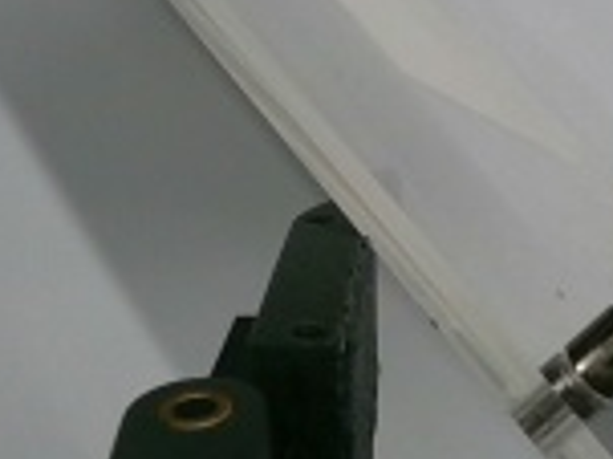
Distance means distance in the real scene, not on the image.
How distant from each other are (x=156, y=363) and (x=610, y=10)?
0.261 meters

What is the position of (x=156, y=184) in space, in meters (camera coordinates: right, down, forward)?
(-0.043, -0.013, 0.266)

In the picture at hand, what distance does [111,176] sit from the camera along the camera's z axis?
0.868ft

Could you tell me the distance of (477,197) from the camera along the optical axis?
0.292 m

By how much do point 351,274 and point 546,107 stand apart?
260mm

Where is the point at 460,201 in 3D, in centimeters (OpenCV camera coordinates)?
(5.2, -0.9, 28.9)

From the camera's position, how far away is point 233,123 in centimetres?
28.6

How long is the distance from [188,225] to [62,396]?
2.38 inches

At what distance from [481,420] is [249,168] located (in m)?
0.103

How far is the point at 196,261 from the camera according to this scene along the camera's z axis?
0.831 feet

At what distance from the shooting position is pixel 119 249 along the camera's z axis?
0.821ft

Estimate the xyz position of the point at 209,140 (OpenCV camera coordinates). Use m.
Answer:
(-0.029, -0.028, 0.280)

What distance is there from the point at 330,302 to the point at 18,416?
158 mm

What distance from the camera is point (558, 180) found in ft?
1.004

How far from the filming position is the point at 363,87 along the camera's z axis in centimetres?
31.0

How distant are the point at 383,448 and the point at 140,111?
12.7 cm

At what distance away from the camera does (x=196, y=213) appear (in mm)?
263

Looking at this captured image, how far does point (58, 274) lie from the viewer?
0.795 feet
